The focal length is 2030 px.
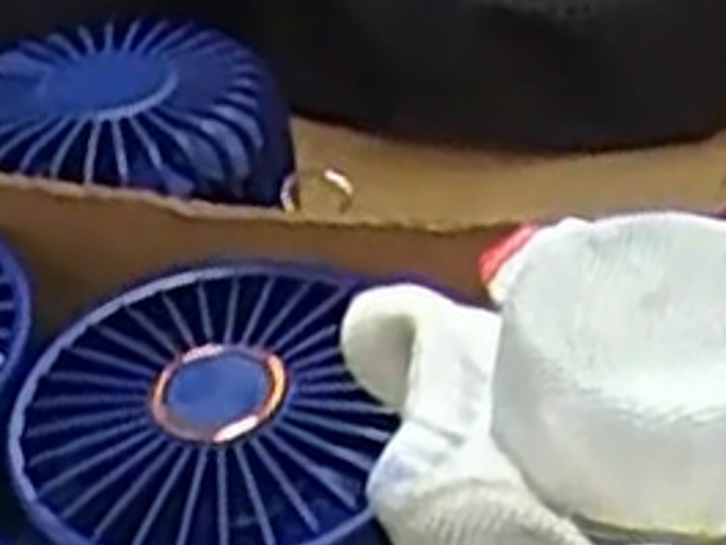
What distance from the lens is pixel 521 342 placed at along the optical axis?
0.837 ft

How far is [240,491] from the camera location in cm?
39.5

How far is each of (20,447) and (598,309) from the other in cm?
17.8

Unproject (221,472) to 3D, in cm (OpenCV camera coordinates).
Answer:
(-2.8, 3.9, 39.5)

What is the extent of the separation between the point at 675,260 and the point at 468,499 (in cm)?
4.1

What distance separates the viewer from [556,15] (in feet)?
1.670

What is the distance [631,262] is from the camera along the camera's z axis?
263 mm

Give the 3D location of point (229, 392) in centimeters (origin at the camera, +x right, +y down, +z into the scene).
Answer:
(-2.6, 2.3, 39.5)

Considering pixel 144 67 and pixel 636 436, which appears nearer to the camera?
pixel 636 436

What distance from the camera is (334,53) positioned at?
1.744 ft

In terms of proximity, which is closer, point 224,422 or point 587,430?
point 587,430

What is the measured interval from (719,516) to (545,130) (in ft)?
0.857

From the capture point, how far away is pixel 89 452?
0.404 metres

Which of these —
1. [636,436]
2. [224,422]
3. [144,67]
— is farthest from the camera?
[144,67]

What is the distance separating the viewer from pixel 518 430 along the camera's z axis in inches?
10.10

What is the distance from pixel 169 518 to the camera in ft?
1.316

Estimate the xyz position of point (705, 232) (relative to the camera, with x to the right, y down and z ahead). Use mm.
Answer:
(45, -5, 270)

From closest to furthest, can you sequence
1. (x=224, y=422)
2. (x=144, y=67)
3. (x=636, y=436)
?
(x=636, y=436) < (x=224, y=422) < (x=144, y=67)

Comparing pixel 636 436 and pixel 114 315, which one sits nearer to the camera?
pixel 636 436

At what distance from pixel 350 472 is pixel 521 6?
0.542 feet

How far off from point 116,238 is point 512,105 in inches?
4.71

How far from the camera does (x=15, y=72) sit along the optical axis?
0.502 m
